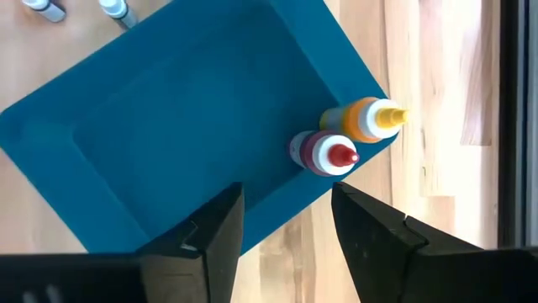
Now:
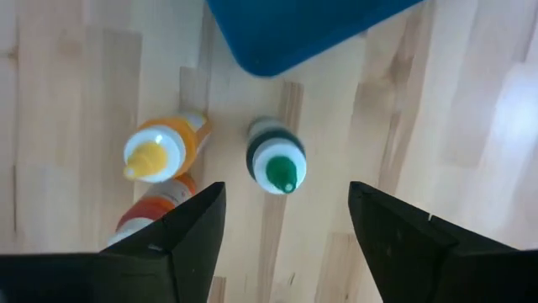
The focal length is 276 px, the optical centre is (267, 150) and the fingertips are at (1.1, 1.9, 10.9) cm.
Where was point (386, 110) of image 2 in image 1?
[288, 272]
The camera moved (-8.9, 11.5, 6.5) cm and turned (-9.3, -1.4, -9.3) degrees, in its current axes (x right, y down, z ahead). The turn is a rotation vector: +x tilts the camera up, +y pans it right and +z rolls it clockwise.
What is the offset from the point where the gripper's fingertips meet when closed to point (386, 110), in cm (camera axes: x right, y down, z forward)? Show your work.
In image 1: (288, 272)
Lens distortion: small
Without the rotation = (288, 272) rotated by (9.3, 1.4, 9.3) degrees = (278, 224)
Disparity in y = 224 − 110 = 114 px
Pixels from centre = 224 − 150 = 74 px
Depth = (focal length × move down − pixels from centre × move ahead) ÷ disparity = (276 × 11.5 − 74 × 6.5) ÷ 114 = (3174 − 481) ÷ 114 = 2693 ÷ 114 = 23.6 cm
Right of the camera = (x − centre x) × depth ÷ focal length = (386 − 267) × 23.6 ÷ 276 = 10.2 cm
Down from the camera = (y − centre y) × depth ÷ focal length = (110 − 150) × 23.6 ÷ 276 = -3.4 cm
From the fingertips = (right, down, depth) − fingertips = (10.2, -3.4, 23.6) − (1.1, 1.9, 10.9) = (9.1, -5.3, 12.7) cm
Between the fingers? no
